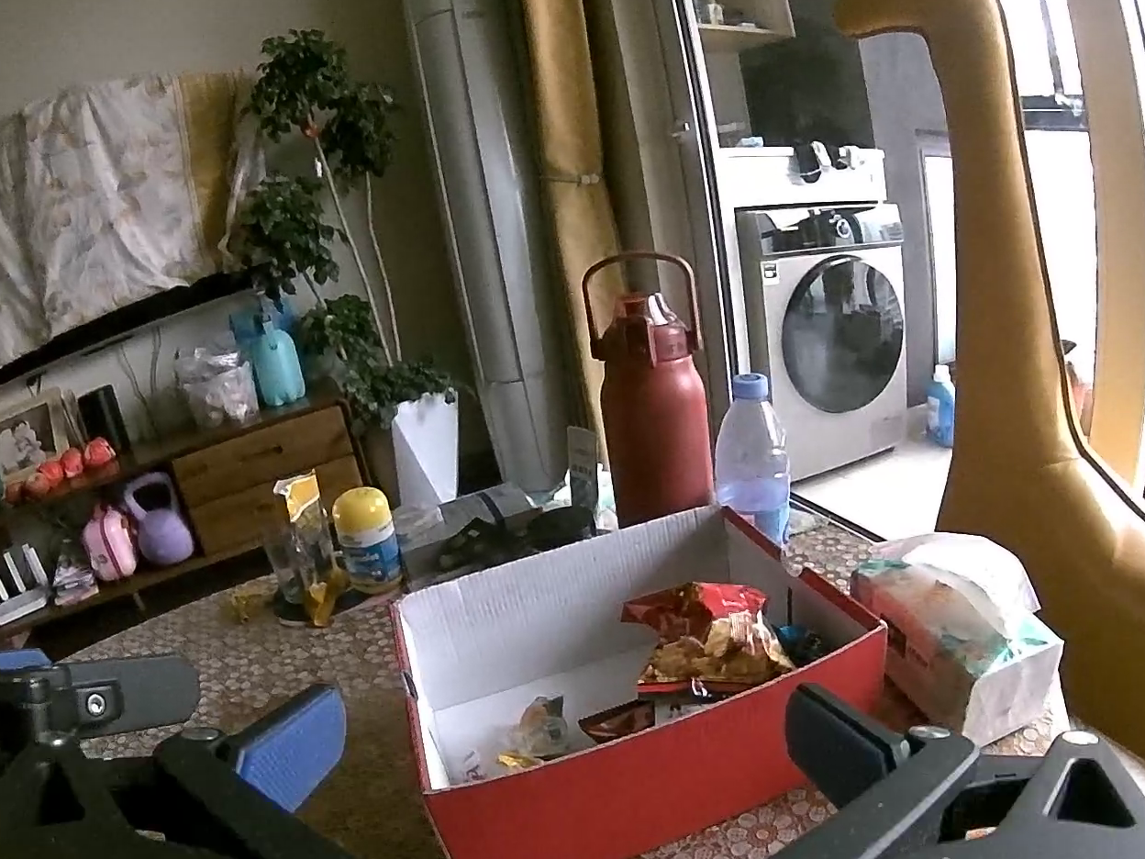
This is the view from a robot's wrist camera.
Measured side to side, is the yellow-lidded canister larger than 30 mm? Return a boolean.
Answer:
true
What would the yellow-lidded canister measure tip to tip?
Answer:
roughly 114 mm
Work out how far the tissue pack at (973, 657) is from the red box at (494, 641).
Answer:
roughly 344 mm
